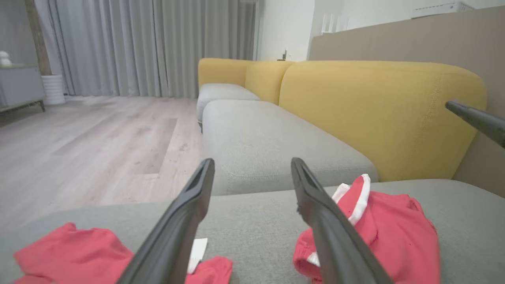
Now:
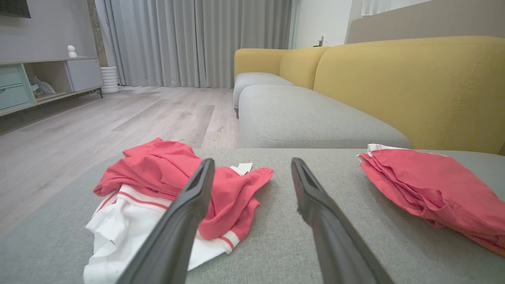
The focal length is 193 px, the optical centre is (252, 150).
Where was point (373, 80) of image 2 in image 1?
[337, 101]
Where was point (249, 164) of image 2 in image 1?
[204, 240]
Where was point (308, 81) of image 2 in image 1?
[273, 95]
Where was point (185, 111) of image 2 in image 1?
[143, 126]
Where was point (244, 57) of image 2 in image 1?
[208, 67]
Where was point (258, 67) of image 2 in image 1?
[223, 77]
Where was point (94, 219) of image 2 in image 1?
out of view
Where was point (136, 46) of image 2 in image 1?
[86, 52]
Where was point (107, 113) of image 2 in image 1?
[48, 130]
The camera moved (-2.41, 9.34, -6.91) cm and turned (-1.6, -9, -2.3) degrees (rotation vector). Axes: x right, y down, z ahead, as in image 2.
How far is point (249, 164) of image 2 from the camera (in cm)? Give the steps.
In image 1: (204, 240)
Lens distortion: small
Corrected for the turn = (204, 240) rotated by (1.6, 9, 2.3) degrees = (232, 230)
Disparity in y = 230 - 164 = 66 px
Pixels from centre = 230 - 150 = 80 px
Depth = (focal length * move down - pixels from centre * move ahead) / disparity = (193 * 9.34 - 80 * (-6.91)) / 66 = (1802.62 - (-552.8)) / 66 = 2355.42 / 66 = 35.7 cm
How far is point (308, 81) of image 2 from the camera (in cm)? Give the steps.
In image 1: (273, 95)
Lens distortion: small
Corrected for the turn = (273, 95) rotated by (1.6, 9, 2.3) degrees = (307, 89)
Disparity in y = 89 - 81 = 8 px, too small to triangulate
Depth ~ 166.4 cm
